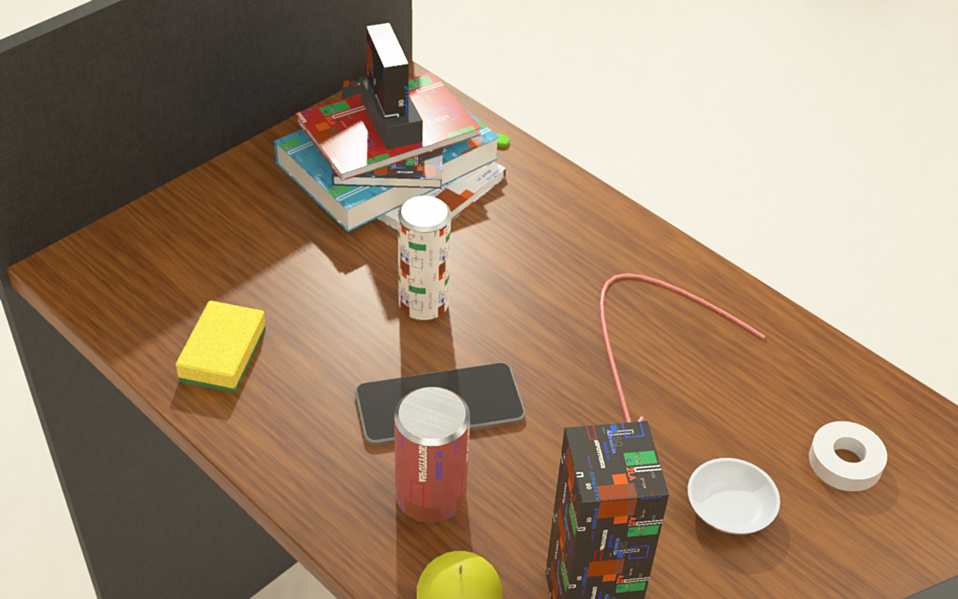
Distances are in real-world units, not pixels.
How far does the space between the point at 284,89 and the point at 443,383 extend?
478 mm

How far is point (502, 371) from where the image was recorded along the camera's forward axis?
1313 mm

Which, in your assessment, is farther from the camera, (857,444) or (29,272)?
(29,272)

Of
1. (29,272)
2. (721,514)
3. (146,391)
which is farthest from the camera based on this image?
(29,272)

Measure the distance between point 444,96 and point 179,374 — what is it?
0.472m

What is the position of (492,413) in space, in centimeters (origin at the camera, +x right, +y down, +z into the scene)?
(1.3, 11.2, 127.4)

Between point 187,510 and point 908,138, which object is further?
point 908,138

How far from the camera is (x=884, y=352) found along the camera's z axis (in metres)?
2.626

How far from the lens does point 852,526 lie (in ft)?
3.953

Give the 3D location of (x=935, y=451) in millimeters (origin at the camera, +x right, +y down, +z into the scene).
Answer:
(449, 149, 1271)

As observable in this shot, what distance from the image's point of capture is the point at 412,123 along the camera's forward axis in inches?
56.72

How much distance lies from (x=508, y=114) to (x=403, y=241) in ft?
6.178

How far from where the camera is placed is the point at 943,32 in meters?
3.454

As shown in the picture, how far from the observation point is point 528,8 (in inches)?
136.33

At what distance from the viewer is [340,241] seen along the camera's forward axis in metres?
1.451

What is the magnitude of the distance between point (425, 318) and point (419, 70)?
452 millimetres

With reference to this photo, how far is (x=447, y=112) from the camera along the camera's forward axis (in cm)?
150.6
